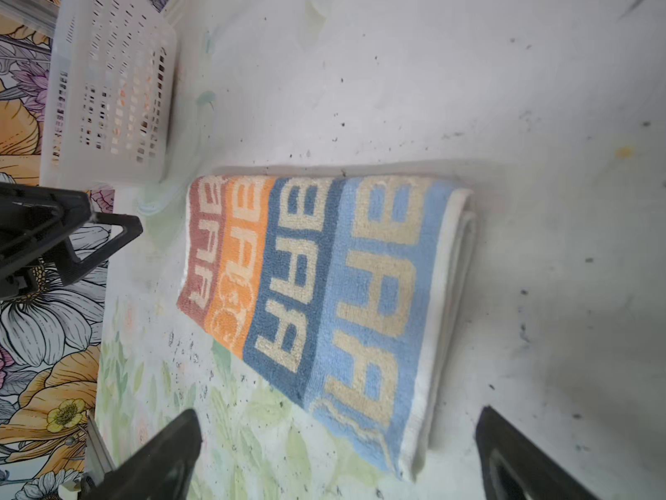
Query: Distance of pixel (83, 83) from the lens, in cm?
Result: 30.0 cm
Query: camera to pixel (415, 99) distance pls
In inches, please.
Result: 6.0 in
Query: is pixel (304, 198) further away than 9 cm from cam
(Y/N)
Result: Y
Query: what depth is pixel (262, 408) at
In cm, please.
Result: 21.4 cm
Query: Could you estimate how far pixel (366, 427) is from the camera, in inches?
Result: 5.3 in
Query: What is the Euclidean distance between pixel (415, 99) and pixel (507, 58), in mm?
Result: 42 mm
